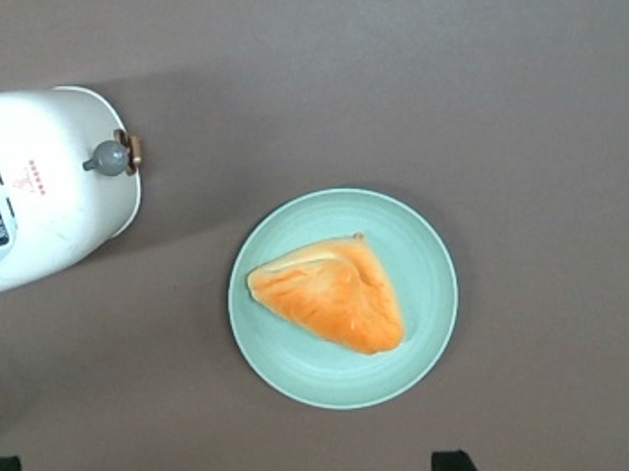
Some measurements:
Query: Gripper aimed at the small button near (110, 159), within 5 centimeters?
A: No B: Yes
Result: A: No
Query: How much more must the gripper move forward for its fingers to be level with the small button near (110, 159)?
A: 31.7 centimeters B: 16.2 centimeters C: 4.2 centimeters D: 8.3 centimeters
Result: A: 31.7 centimeters
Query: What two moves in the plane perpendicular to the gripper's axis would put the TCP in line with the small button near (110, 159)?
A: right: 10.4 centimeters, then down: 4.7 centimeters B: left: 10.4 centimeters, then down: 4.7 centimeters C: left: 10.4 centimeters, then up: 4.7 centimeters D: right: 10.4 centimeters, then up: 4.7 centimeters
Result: C: left: 10.4 centimeters, then up: 4.7 centimeters
